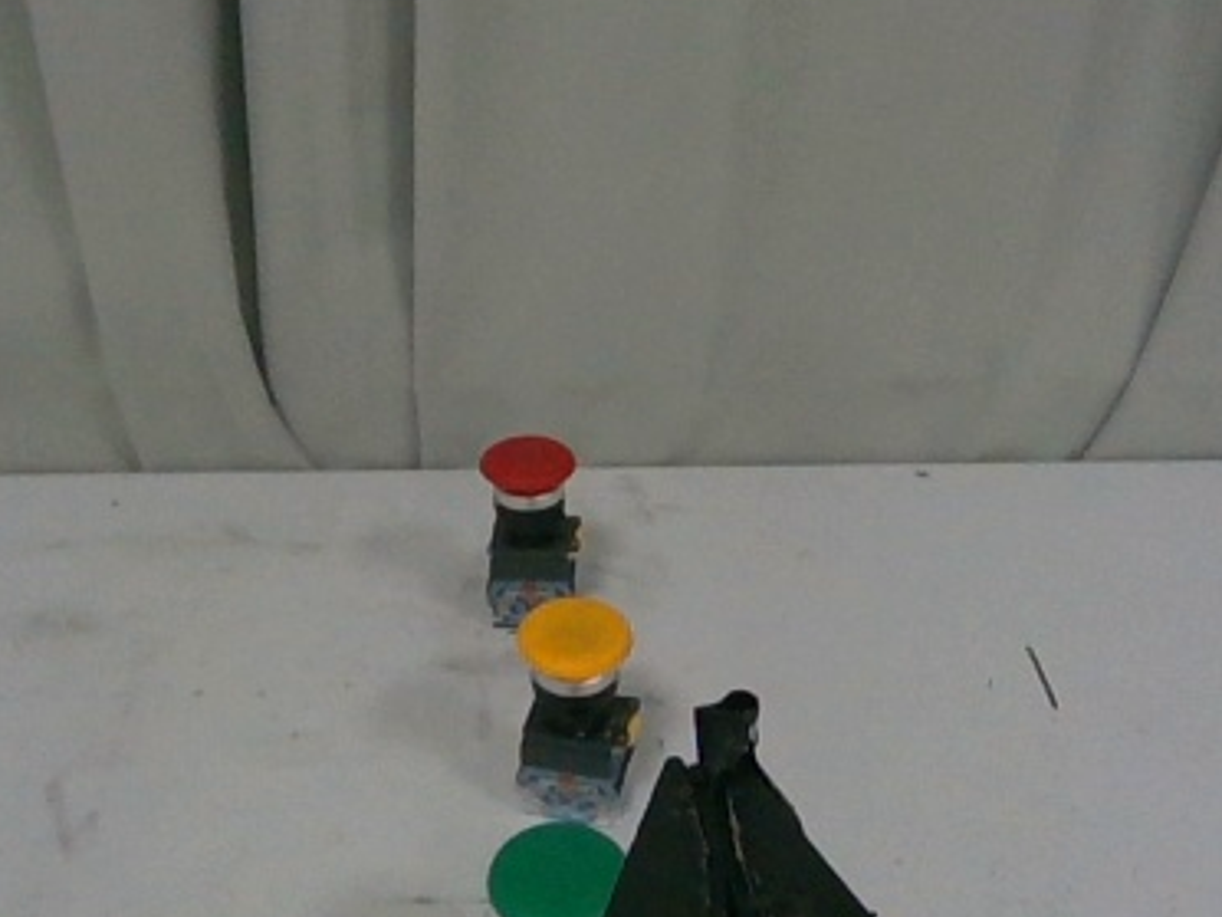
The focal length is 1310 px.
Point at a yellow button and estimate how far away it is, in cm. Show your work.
Location: (569, 639)
Edge pixels: (517, 640), (632, 640)
Size in the image = 632 − 517 = 115 px
Physical size ≈ 3.7 cm
Distance from the camera = focal length × physical size / size in the image = 1310 × 3.7 / 115 = 42.1 cm
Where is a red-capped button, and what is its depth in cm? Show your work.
Location: (527, 465)
Edge pixels: (481, 466), (573, 466)
Size in the image = 573 − 481 = 92 px
Physical size ≈ 3.6 cm
Distance from the camera = focal length × physical size / size in the image = 1310 × 3.6 / 92 = 51.3 cm
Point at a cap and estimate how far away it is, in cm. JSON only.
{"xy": [556, 869], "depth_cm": 33.9}
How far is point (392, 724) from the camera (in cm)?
50.3
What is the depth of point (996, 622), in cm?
55.0
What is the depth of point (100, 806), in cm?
46.9
